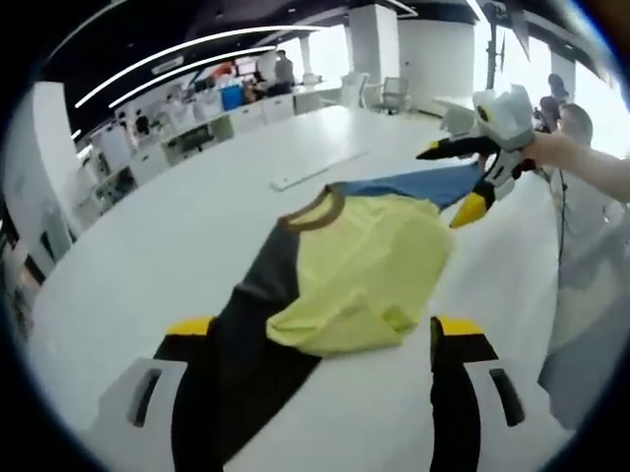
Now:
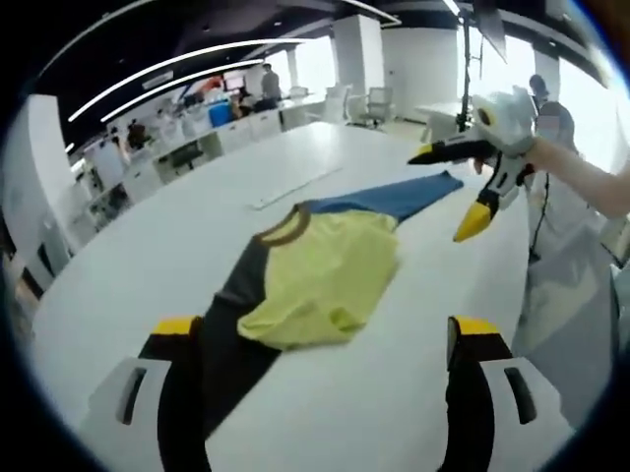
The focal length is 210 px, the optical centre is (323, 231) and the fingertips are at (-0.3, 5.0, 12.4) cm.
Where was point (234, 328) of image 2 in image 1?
[263, 330]
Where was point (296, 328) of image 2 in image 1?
[341, 333]
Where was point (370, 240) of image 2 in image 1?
[419, 227]
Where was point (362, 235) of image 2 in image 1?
[410, 221]
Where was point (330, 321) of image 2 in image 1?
[382, 320]
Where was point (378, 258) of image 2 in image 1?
[429, 247]
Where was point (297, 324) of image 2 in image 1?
[341, 328]
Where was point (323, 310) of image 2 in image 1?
[374, 308]
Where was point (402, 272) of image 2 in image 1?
[452, 265]
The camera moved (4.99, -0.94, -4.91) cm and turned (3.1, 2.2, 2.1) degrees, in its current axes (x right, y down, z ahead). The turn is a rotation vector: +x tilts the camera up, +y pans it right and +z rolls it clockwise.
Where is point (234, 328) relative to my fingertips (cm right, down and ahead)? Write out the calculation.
Match in image 1: (263, 330)
Lens distortion: too large to triangulate
Depth by eye ≈ 25.6 cm
Right of the camera ≈ -12.6 cm
Down from the camera ≈ 14.0 cm
From the fingertips = (right, down, depth) - fingertips = (-12.6, 14.0, 25.6) - (-0.3, 5.0, 12.4) = (-12.3, 9.0, 13.2) cm
Would the fingertips close on that exact spot? no
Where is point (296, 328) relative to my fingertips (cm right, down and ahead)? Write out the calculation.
Match in image 1: (341, 333)
Lens distortion: too large to triangulate
Depth by eye ≈ 23.7 cm
Right of the camera ≈ -3.3 cm
Down from the camera ≈ 12.1 cm
From the fingertips = (right, down, depth) - fingertips = (-3.3, 12.1, 23.7) - (-0.3, 5.0, 12.4) = (-3.0, 7.1, 11.3) cm
Would the fingertips close on that exact spot? no
